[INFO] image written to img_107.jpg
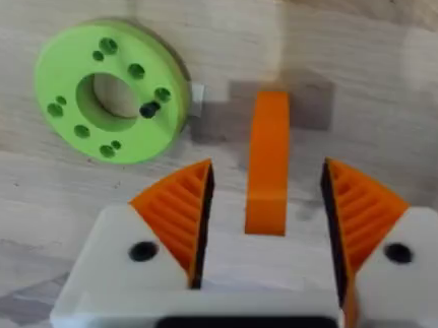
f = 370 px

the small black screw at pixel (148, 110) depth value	21.6 cm.
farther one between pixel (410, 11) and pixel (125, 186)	Pixel (125, 186).
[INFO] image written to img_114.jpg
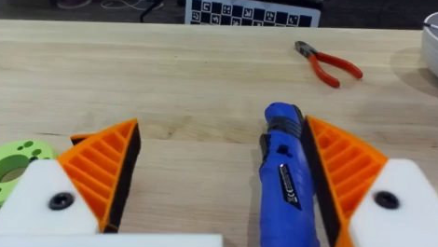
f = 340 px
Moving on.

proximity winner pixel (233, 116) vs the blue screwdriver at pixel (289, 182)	The blue screwdriver at pixel (289, 182).
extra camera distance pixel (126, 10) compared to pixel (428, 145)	259.4 cm.
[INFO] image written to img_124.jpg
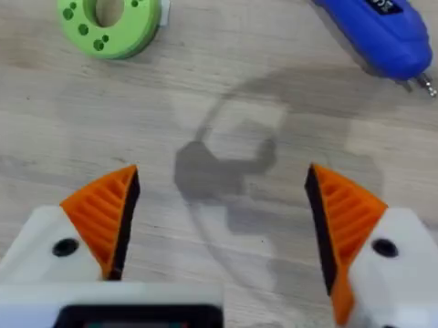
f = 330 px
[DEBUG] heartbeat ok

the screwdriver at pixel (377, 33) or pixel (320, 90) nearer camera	The screwdriver at pixel (377, 33).
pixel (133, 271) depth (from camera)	35.4 cm.
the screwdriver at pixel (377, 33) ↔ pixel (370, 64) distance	4.4 cm.
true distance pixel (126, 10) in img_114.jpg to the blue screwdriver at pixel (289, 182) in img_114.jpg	302.7 cm.
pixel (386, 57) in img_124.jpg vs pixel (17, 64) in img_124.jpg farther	Pixel (17, 64) in img_124.jpg.
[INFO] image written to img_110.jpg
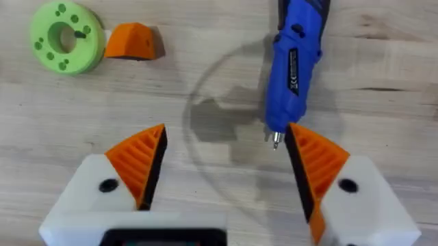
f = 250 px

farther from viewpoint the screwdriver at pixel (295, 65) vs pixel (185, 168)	Pixel (185, 168).
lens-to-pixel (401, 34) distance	29.4 cm.
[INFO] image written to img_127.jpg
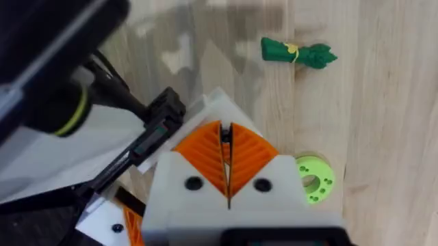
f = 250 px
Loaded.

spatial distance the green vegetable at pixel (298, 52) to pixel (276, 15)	5.9 cm.
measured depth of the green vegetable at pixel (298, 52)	34.2 cm.
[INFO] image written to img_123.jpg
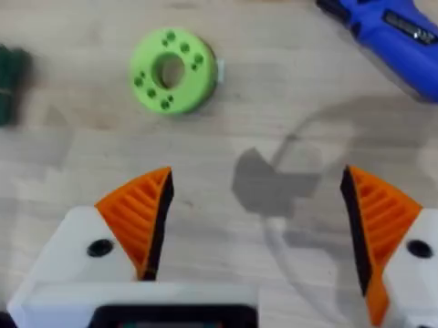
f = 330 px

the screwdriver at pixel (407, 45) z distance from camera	25.0 cm.
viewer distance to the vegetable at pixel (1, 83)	40.7 cm.
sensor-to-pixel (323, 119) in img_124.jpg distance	30.4 cm.
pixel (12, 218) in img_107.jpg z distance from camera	32.4 cm.
